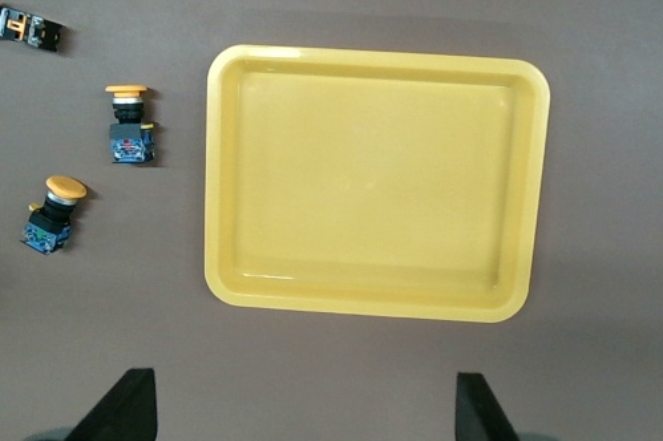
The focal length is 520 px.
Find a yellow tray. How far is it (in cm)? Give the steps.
Location: (374, 176)
Endpoints: (207, 172), (538, 193)
Apparent size = √((538 − 207)² + (193 − 172)²) = 332 px
Real size ≈ 33.2 cm
Depth = focal length × real size / apparent size = 520 × 33.2 / 332 = 52.0 cm
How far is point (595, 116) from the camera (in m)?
0.517
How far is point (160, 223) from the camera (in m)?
0.555
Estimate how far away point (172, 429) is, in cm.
59.0
